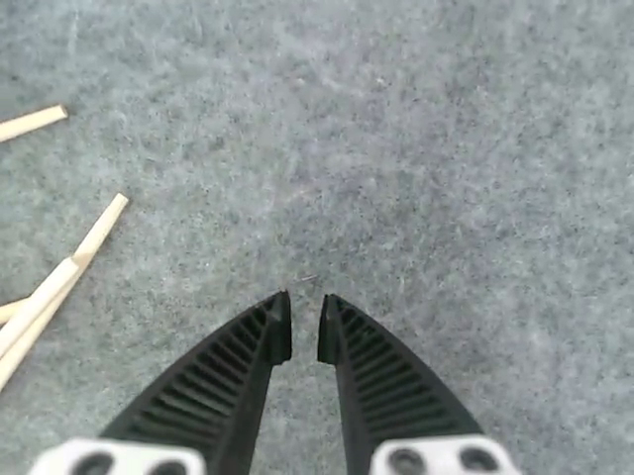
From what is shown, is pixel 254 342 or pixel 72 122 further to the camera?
pixel 72 122

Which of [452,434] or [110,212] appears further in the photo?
[110,212]

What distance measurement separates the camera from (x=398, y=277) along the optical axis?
0.15 metres

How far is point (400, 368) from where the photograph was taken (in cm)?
10.1

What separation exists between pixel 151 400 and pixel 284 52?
4.88 inches

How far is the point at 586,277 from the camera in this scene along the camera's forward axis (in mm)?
150

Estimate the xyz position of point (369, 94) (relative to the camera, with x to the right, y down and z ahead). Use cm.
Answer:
(2.0, -4.8, 15.7)

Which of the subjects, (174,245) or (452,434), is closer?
(452,434)

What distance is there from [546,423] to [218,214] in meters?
0.13

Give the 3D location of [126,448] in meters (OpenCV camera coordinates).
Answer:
(-0.027, 0.031, 0.065)

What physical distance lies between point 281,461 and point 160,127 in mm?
119

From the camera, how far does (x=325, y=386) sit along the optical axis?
0.15 meters

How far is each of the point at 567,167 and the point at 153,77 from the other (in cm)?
14.6

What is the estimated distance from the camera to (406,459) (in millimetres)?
75

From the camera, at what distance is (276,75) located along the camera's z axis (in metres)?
0.16

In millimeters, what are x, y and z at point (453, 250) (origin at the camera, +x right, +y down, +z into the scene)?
(47, 6, 151)

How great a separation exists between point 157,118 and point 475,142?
111 millimetres

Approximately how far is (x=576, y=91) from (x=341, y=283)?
0.10 metres

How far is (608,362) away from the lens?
0.15 metres

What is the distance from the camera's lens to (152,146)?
0.16 meters

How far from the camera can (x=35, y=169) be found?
0.16 metres
